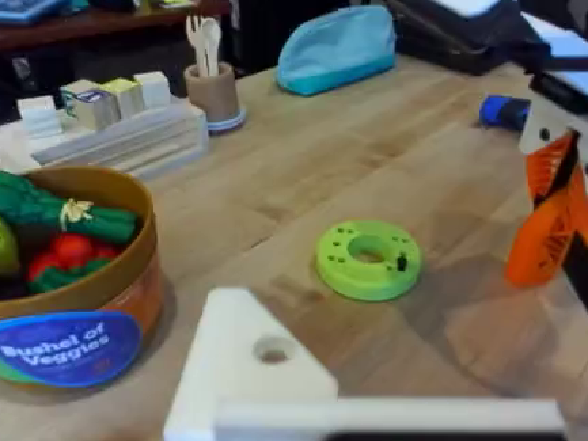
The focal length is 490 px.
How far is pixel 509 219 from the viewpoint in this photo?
1.572 feet

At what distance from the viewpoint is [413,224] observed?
0.47 metres

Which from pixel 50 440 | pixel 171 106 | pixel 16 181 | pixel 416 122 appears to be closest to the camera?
pixel 50 440

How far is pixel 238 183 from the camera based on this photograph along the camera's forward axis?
1.749 ft

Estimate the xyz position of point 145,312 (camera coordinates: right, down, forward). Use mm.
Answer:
(-96, 61, 333)

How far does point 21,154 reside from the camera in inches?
19.16

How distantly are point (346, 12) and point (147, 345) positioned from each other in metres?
0.57

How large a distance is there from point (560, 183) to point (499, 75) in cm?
49.9

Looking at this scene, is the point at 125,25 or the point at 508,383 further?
the point at 125,25

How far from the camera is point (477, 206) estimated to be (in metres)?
0.50

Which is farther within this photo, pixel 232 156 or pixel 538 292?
pixel 232 156

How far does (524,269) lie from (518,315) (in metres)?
0.04

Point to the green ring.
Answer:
[367, 261]

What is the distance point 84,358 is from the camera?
30.7 centimetres

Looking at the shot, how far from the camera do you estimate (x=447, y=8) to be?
220 mm

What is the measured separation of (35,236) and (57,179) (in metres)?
0.04

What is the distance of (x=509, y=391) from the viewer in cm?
32.3

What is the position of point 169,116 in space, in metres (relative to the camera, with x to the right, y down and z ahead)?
(-0.135, -0.114, 0.556)
